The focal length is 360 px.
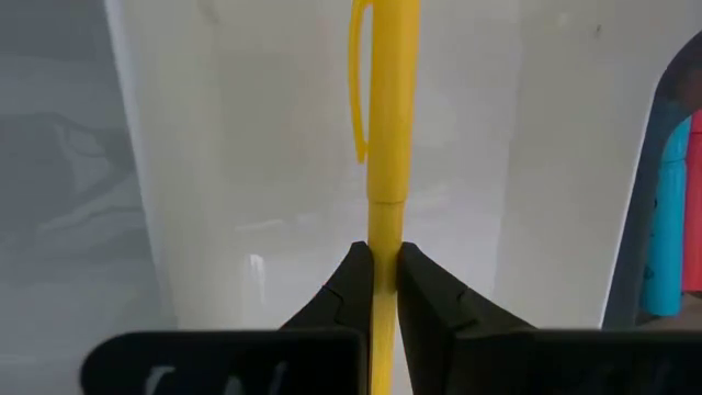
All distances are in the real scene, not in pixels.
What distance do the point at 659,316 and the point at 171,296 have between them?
262 millimetres

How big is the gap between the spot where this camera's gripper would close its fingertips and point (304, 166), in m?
0.052

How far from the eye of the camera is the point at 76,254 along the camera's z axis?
123 millimetres

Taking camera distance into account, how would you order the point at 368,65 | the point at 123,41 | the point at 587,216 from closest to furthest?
the point at 123,41
the point at 368,65
the point at 587,216

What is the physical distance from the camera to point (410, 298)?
81 millimetres

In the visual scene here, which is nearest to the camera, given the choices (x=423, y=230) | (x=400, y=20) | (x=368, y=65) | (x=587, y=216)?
(x=400, y=20)

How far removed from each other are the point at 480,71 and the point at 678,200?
125mm

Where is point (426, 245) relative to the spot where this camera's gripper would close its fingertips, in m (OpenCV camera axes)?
(0.023, 0.002, 0.055)

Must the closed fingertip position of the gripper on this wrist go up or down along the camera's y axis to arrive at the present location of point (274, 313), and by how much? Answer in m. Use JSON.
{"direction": "down", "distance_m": 0.029}

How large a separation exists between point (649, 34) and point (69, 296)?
0.271m

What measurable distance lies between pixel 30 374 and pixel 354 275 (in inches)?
5.42

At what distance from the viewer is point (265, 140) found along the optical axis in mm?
131

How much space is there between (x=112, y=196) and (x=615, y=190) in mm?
234

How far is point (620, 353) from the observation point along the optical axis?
0.115ft

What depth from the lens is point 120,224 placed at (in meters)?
0.125

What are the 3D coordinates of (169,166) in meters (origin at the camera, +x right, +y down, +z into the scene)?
(-0.065, -0.012, 0.124)

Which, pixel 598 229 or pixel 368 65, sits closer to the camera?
pixel 368 65

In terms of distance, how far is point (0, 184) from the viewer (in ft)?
0.366

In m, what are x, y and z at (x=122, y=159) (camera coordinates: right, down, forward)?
(-0.079, -0.014, 0.119)

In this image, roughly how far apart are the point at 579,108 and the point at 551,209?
5.1 cm

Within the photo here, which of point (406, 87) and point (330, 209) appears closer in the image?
point (406, 87)

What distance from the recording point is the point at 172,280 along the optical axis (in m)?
0.135

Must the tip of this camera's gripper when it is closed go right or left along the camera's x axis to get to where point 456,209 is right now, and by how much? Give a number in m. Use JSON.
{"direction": "right", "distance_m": 0.037}

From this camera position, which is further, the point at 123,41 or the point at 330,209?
the point at 330,209

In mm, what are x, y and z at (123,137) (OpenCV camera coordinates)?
(-77, -21, 118)

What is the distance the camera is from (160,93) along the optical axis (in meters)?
0.117

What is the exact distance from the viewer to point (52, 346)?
0.130 m
